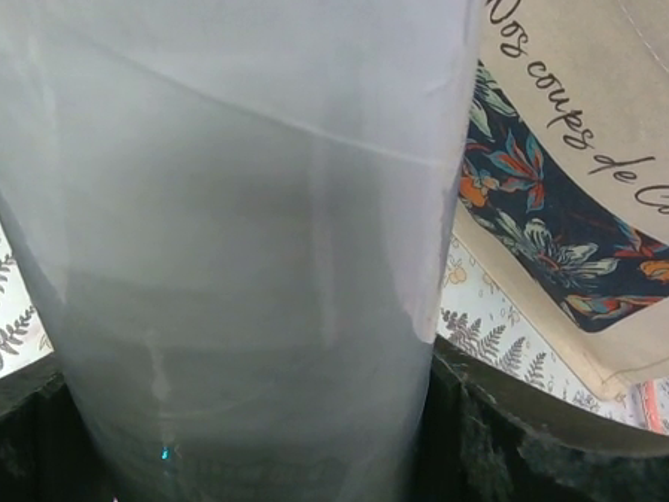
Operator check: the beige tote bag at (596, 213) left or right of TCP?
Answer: right
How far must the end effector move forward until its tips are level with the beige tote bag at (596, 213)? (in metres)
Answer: roughly 0.13 metres
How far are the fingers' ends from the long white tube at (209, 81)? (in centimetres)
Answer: roughly 10 centimetres
